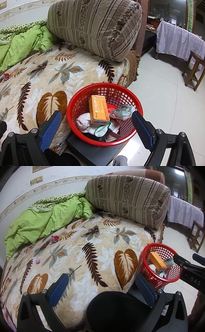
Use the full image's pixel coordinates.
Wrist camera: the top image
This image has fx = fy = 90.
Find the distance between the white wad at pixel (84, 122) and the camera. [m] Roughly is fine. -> The white wad at pixel (84, 122) sits about 0.23 m away.
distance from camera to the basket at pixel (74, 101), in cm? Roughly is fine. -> Maybe 27 cm.
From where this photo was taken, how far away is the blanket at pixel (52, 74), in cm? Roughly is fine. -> Somewhere near 37 cm.
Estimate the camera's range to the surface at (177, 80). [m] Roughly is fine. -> I'd estimate 1.09 m.
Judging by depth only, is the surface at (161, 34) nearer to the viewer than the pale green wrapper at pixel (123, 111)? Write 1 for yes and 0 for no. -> 0
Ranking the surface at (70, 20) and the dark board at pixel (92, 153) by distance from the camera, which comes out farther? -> My answer is the surface at (70, 20).
